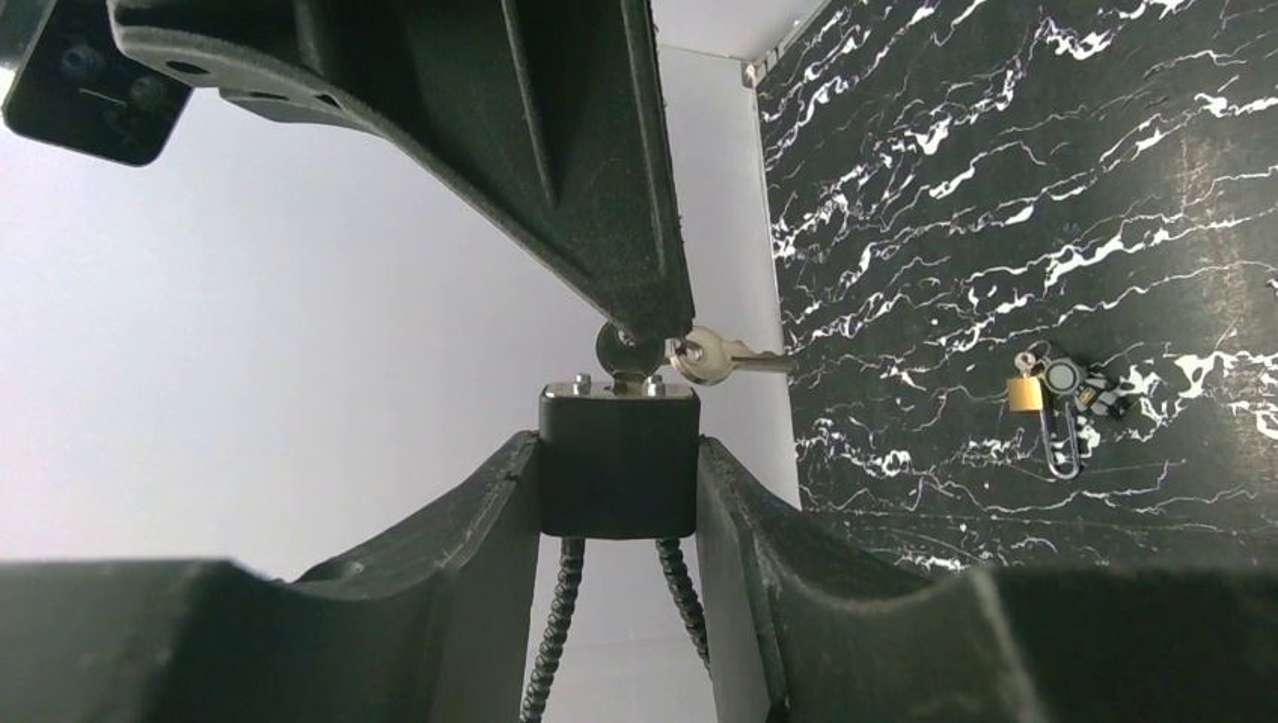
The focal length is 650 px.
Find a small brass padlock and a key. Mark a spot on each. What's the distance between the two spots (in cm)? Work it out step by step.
Small brass padlock: pixel (1025, 395), depth ≈ 51.0 cm
Key: pixel (630, 356), depth ≈ 13.8 cm
Offset across the image ≈ 31.4 cm
Depth offset = 51.0 - 13.8 = 37.2 cm
Distance = sqrt(offset across the image^2 + depth offset^2) = sqrt(31.4^2 + 37.2^2) = 48.7 cm
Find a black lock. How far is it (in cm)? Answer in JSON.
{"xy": [618, 479], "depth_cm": 13.3}
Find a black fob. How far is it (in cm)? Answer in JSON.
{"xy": [1078, 386], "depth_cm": 46.5}
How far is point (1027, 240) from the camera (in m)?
0.520
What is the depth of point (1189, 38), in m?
0.412
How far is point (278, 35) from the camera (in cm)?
12.0
